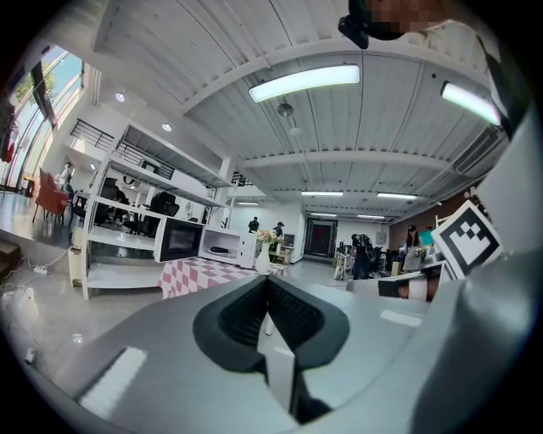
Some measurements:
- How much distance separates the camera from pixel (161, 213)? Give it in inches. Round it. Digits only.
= 66
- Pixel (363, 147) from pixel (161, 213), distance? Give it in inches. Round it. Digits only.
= 149
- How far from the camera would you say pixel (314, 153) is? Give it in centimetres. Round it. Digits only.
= 250
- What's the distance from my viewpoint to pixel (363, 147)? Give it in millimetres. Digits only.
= 2031
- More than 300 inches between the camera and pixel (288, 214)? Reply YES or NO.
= NO
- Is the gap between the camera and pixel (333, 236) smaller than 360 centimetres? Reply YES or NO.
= NO
